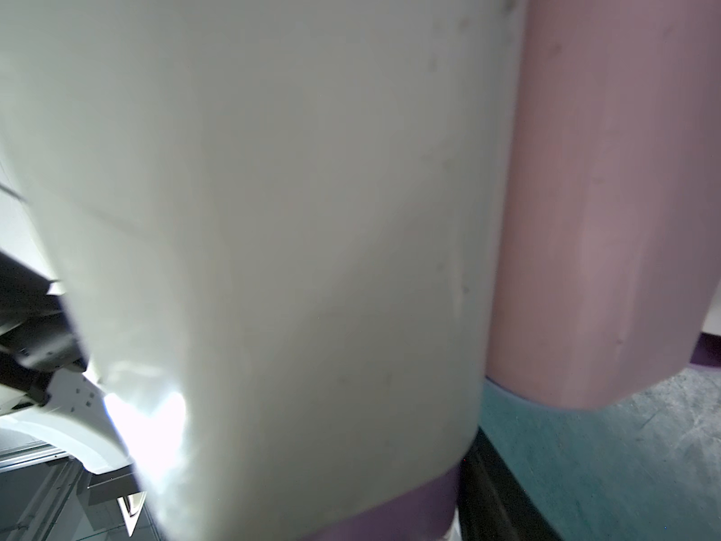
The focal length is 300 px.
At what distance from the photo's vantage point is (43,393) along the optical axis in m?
0.34

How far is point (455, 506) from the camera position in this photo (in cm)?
7.6

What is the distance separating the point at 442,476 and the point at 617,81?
81mm

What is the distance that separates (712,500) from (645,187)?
0.20 m

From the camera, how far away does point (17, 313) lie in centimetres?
27.3

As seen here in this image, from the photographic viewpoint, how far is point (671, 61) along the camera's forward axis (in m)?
0.05

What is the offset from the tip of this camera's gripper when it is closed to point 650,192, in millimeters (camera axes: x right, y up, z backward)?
(50, 64, 40)

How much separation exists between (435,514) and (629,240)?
7.1 cm

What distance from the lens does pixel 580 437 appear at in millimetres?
214

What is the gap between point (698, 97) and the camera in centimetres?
5.1

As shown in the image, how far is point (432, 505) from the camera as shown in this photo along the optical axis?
0.07 meters

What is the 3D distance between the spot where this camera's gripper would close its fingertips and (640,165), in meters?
0.09

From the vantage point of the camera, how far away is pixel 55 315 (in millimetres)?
286

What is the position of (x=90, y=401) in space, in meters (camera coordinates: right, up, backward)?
(-0.332, -0.151, -0.395)

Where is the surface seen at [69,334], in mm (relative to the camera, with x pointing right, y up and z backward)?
(-273, -56, -303)

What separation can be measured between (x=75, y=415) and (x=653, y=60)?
21.30 inches

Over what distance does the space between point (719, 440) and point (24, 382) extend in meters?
0.54

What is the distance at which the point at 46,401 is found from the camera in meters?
0.35

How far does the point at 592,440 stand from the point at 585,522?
0.206ft

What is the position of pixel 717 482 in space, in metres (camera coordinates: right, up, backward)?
(0.181, -0.100, -0.144)

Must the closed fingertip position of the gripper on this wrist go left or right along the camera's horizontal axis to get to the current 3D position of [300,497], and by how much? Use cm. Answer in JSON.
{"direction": "left", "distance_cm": 1.8}
